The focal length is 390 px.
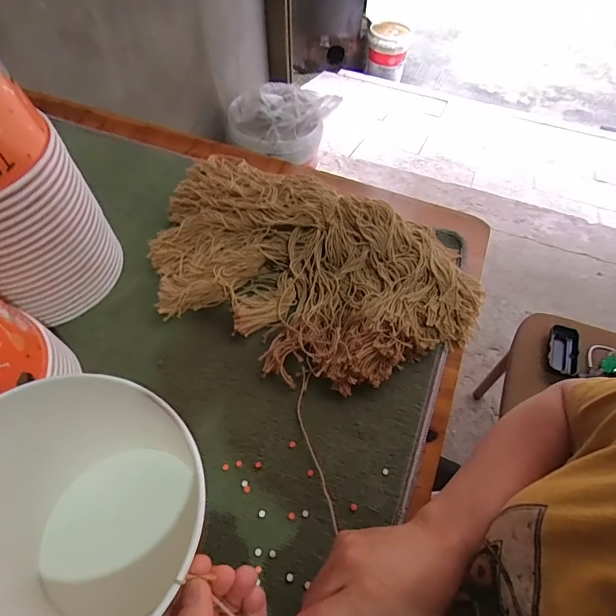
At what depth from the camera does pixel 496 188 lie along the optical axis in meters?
1.879

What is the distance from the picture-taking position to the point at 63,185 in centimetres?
38.3

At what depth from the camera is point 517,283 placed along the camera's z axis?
137.0cm

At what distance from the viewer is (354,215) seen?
437 mm

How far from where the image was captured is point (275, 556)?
1.055ft

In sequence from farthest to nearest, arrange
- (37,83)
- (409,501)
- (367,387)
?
(37,83) → (367,387) → (409,501)

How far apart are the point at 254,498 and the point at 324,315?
0.644 ft

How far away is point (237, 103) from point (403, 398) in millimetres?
1201

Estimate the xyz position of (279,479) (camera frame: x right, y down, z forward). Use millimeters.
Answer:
(-26, 158, 355)

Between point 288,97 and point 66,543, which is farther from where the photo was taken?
point 288,97

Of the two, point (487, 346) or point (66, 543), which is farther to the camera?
point (487, 346)

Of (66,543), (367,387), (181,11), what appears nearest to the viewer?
(66,543)

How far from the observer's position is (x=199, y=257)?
46.2 cm

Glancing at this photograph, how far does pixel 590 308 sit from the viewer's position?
129.5 centimetres

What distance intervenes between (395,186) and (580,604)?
1.622 m

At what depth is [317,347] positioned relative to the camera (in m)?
0.413

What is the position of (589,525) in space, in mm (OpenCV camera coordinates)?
(154, 119, 206)

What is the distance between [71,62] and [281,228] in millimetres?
700

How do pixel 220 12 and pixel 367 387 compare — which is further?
pixel 220 12

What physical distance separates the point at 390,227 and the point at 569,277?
124.4cm

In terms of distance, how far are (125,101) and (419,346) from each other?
3.142 ft

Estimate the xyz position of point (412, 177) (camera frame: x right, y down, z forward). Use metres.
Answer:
(0.438, -0.540, 1.645)

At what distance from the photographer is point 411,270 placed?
1.387ft
